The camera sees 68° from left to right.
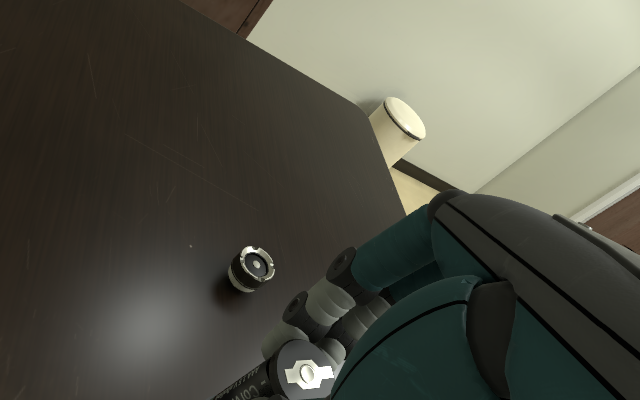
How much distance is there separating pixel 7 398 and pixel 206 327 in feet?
0.357

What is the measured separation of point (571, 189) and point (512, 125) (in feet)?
1.491

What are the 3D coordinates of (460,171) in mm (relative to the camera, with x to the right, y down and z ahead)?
(829, -168, 2786)

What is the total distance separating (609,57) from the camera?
233.7 centimetres

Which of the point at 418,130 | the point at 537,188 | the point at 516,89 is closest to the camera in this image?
the point at 418,130

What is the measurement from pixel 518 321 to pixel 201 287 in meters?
0.264

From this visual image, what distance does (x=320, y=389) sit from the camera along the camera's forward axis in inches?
5.46

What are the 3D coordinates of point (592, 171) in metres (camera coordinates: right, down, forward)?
(1.404, -0.147, 2.432)

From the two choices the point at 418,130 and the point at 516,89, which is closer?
the point at 418,130

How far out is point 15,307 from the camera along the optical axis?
228mm

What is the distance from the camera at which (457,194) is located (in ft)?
0.394

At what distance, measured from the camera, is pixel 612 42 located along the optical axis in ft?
7.448

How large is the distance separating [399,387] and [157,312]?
22.8cm

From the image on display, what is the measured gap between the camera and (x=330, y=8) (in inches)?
74.31

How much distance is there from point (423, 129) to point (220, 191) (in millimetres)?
1878

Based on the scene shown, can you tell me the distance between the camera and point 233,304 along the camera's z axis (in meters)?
0.315

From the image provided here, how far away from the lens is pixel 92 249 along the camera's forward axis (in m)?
0.273

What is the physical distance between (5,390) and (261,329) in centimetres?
14.9

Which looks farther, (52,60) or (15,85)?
(52,60)

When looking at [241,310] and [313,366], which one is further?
[241,310]

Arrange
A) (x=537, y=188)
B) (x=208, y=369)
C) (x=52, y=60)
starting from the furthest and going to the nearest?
1. (x=537, y=188)
2. (x=52, y=60)
3. (x=208, y=369)

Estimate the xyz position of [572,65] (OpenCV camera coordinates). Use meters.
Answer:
(1.248, -0.665, 2.333)

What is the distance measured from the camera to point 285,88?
57.4 centimetres
